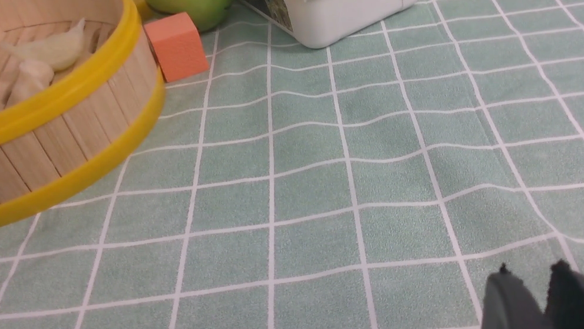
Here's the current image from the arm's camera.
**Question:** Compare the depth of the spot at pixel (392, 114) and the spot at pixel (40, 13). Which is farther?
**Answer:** the spot at pixel (40, 13)

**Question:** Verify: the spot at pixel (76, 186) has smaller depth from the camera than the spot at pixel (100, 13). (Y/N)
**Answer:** Y

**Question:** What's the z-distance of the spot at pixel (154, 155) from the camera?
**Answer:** 14.5 in

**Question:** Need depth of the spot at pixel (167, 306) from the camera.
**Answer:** 10.7 in

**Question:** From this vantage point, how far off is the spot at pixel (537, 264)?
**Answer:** 9.9 in

